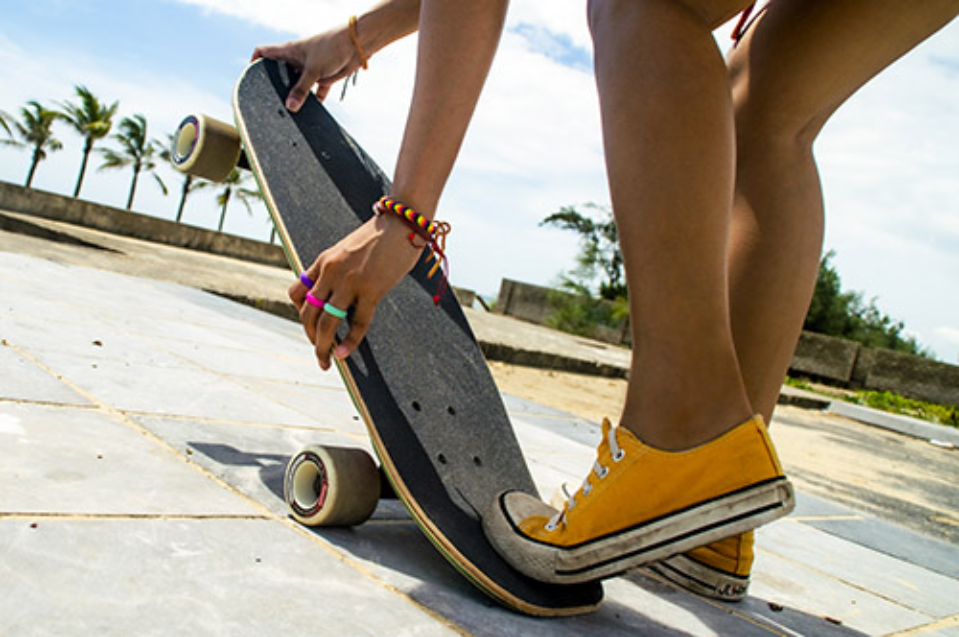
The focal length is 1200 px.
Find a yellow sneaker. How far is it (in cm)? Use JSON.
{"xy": [645, 505], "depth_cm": 96.9}
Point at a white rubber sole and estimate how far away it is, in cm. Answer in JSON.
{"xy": [637, 536], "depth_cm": 96.1}
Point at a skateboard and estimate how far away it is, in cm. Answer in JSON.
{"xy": [394, 359], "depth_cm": 116.9}
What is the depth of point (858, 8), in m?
1.071
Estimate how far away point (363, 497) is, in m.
1.063
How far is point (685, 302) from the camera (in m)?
0.966
